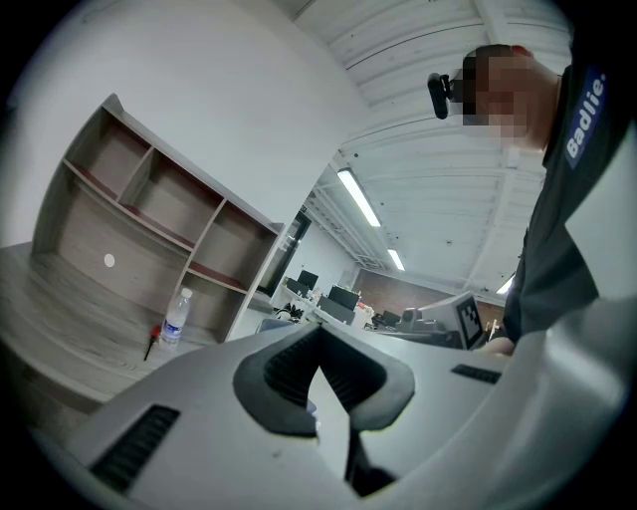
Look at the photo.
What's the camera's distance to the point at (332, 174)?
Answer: 2.24 metres from the camera.
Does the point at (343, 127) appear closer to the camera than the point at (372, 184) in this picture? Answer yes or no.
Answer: yes
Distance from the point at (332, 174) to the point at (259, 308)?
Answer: Roughly 3.10 metres in a straight line.
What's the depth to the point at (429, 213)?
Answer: 2.07 metres, roughly.
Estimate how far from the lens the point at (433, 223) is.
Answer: The depth is 2.20 metres.
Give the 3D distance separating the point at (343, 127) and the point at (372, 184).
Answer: ~1.46 metres
